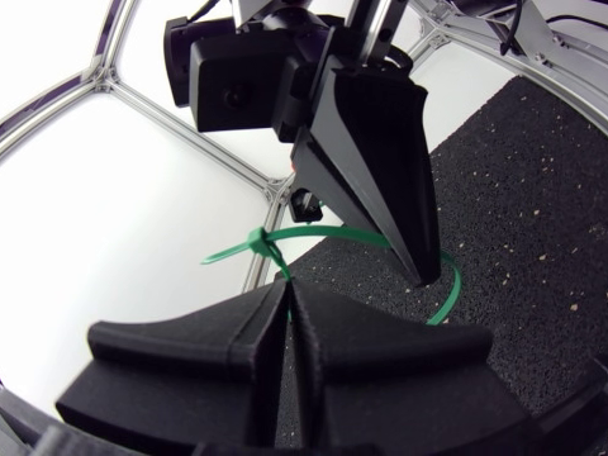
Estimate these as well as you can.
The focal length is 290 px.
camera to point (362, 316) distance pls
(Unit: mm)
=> It's roughly 63 mm from the lens.
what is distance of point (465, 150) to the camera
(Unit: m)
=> 0.310 m, roughly.
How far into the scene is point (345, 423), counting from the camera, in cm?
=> I'd estimate 3.0 cm.
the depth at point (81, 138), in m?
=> Approximately 0.586 m.
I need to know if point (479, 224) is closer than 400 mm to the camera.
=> yes
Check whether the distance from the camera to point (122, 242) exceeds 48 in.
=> no
